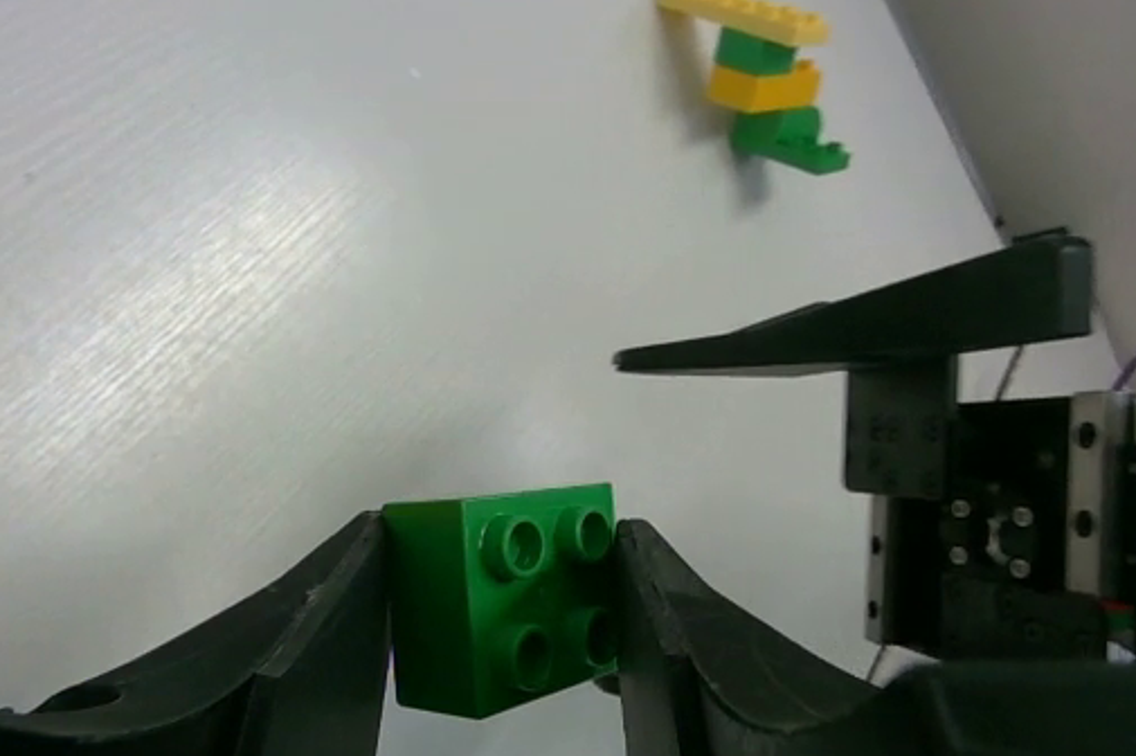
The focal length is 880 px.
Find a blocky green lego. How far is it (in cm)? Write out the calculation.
Position in the image: (502, 588)
Edge pixels: (497, 496), (512, 704)
Span in pixels = sqrt((512 - 497)^2 + (704 - 496)^2) = 209 px
True span ≈ 3.1 cm
Depth = focal length * true span / span in pixels = 880 * 3.1 / 209 = 13.1 cm
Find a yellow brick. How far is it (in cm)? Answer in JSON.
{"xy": [738, 10], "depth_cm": 47.0}
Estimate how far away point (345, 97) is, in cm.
37.4
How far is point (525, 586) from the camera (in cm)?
13.3
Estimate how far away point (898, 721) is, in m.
0.036
